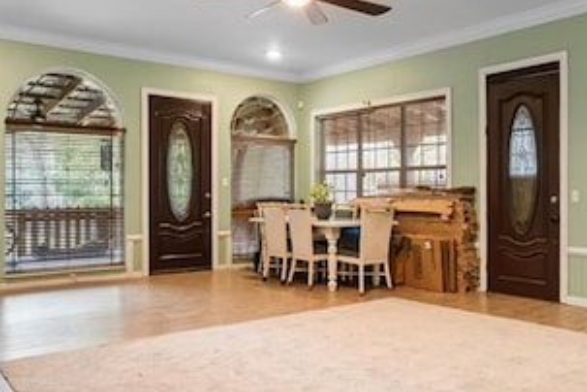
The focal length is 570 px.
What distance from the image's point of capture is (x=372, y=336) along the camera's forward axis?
4012 millimetres

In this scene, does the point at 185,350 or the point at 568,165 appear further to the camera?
the point at 568,165

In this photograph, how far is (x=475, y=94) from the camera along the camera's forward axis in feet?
19.7

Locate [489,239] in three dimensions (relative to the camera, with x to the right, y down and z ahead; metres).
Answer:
(2.07, 0.46, 5.78)

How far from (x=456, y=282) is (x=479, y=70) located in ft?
7.42

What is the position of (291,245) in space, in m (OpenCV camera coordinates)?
(0.01, 0.56, 6.58)

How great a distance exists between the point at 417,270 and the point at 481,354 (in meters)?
2.67

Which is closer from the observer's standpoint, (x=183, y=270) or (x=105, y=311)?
(x=105, y=311)

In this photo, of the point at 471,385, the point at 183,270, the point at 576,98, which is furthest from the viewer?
the point at 183,270

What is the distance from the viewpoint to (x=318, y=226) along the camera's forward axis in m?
6.17

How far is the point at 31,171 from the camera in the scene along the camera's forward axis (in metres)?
6.99

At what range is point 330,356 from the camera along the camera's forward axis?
3580 mm

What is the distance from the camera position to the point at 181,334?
14.0 feet

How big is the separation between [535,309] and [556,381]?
2041 mm

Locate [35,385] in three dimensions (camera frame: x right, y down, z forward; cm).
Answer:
(-134, 101, 326)

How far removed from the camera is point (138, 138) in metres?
7.39

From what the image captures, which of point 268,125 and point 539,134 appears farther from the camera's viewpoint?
point 268,125

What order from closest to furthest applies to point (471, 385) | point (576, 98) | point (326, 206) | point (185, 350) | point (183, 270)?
point (471, 385) → point (185, 350) → point (576, 98) → point (326, 206) → point (183, 270)

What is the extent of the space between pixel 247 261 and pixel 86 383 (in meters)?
5.07

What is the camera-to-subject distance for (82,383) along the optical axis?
10.7 ft

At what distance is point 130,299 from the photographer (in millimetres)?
5783

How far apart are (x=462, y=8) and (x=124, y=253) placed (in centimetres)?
484

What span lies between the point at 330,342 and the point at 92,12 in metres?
4.09
